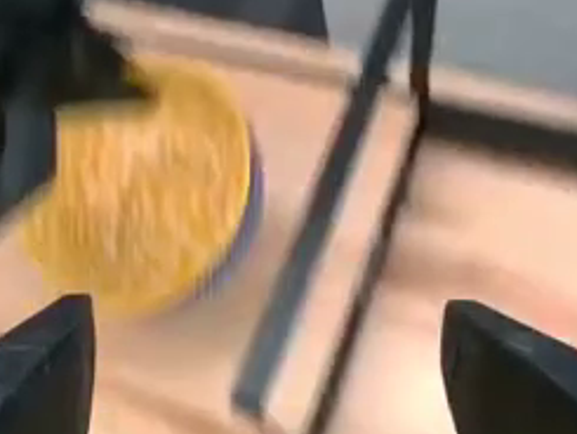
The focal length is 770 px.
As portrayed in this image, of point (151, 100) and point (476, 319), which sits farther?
point (151, 100)

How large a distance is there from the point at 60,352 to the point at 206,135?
29.4cm

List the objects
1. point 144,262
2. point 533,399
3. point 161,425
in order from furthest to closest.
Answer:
point 161,425 > point 144,262 > point 533,399

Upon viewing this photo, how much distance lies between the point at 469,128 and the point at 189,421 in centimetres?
23.0

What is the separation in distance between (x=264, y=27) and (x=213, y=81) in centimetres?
49.3

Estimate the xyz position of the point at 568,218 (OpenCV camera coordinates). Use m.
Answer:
(0.151, 0.000, 0.440)

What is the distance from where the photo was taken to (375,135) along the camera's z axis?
1.420 ft

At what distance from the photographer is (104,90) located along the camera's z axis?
0.340 meters

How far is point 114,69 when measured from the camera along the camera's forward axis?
1.118ft

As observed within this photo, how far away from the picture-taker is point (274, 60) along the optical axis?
18.19 inches

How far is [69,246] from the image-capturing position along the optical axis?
13.90 inches

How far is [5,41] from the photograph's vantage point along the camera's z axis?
0.958 ft

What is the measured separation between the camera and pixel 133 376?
0.391 m

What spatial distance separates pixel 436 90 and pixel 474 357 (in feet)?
1.228

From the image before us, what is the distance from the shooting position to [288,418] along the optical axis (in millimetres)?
371

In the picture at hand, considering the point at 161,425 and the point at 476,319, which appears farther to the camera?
the point at 161,425

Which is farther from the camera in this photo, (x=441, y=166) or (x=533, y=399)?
(x=441, y=166)

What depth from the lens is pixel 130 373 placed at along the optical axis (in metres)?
0.391

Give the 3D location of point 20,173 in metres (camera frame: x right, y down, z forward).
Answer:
(-0.104, -0.017, 0.285)

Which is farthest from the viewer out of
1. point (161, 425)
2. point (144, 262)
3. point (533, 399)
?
point (161, 425)

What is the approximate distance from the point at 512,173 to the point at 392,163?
0.256ft

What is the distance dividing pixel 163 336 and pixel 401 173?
15.9cm

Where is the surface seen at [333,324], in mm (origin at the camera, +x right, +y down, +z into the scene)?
(21, 53, 389)
